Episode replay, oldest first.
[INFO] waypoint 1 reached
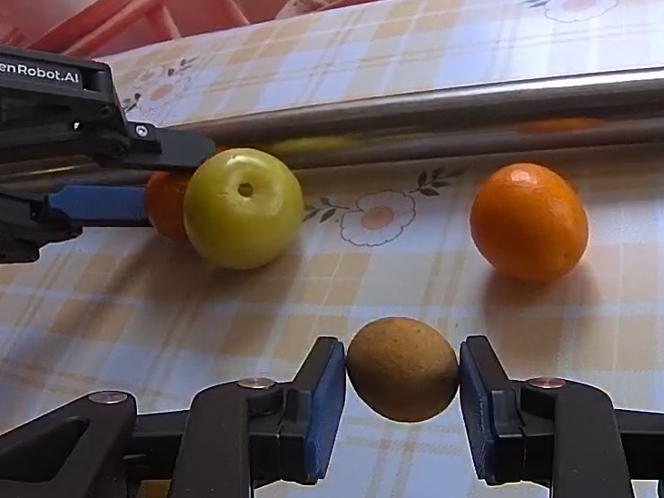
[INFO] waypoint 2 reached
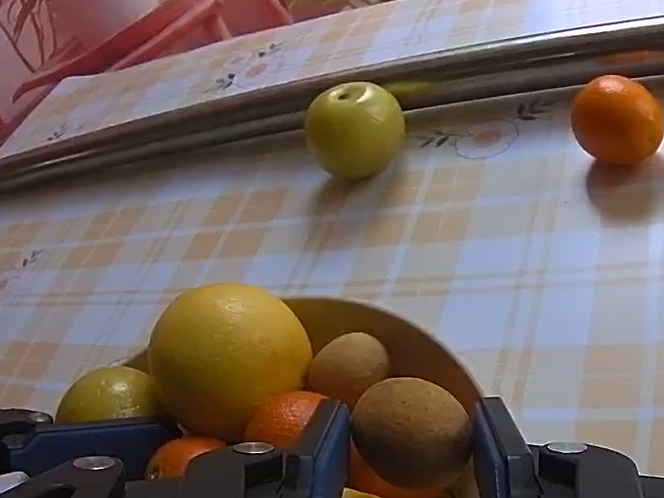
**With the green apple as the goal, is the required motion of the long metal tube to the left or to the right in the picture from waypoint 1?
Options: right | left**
left

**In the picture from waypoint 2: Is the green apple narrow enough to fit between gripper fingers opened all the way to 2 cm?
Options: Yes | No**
No

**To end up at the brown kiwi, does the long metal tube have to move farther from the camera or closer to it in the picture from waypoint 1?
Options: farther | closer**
closer

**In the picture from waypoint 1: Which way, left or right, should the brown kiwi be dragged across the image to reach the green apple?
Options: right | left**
left

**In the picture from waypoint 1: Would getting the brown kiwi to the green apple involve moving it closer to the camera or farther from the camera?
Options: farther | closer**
farther

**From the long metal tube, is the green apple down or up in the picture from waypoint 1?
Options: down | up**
down

